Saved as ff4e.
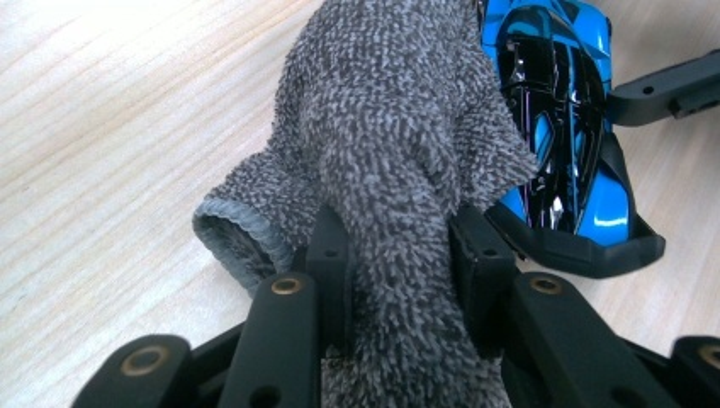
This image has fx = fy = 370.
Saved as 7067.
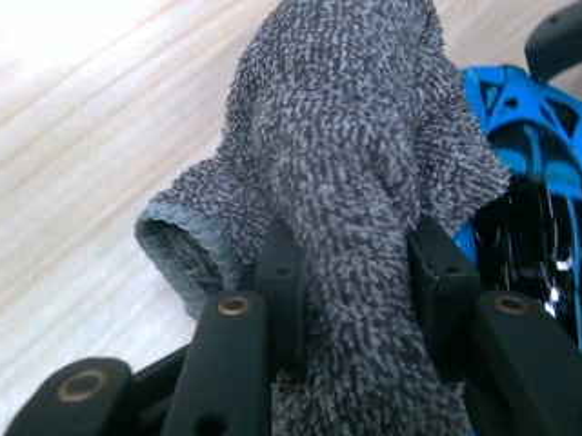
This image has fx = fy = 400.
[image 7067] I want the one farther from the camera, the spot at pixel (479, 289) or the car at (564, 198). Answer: The car at (564, 198).
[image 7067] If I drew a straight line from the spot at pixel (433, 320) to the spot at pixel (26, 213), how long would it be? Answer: About 12.4 cm.
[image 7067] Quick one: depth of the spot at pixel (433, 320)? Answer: About 6.8 cm.
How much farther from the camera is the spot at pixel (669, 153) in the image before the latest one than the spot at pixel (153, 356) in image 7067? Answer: 6.8 cm.
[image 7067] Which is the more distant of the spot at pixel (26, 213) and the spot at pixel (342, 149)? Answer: The spot at pixel (26, 213).
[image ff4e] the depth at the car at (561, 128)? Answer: About 12.9 cm.
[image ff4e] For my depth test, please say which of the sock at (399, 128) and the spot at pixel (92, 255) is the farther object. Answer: The spot at pixel (92, 255).
